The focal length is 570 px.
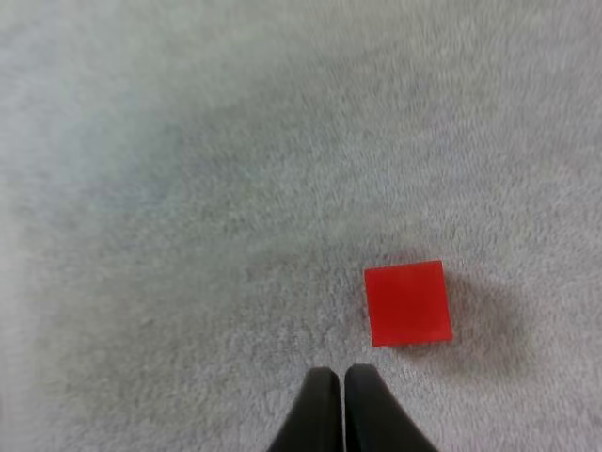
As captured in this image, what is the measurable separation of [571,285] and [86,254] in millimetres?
288

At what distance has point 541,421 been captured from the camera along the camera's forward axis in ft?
0.966

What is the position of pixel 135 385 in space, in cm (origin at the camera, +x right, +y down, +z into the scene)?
(-10.6, 9.0, 34.8)

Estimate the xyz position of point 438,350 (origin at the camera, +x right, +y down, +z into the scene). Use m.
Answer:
(0.068, 0.062, 0.311)

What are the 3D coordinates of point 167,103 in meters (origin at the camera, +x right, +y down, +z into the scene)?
(-0.093, -0.085, 0.369)

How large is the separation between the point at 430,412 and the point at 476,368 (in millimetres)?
34

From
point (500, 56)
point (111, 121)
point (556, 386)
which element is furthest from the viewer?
point (111, 121)

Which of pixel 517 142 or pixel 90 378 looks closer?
pixel 517 142

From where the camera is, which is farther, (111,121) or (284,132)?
(111,121)

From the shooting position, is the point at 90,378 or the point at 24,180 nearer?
the point at 90,378

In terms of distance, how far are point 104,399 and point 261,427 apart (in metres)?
0.100

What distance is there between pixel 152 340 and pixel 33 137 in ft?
0.539

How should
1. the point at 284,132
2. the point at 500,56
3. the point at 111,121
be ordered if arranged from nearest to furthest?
the point at 500,56 < the point at 284,132 < the point at 111,121

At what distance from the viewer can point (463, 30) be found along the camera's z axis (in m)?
0.329

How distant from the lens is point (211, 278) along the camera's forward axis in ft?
1.138

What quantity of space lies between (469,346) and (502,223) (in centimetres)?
6.8

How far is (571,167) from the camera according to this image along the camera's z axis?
1.007ft

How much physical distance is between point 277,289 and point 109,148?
147mm

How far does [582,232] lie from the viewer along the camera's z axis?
0.302 meters

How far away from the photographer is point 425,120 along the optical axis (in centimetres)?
32.8

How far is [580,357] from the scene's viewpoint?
0.965 feet

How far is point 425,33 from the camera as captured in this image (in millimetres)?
334

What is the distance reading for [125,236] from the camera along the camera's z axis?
364mm
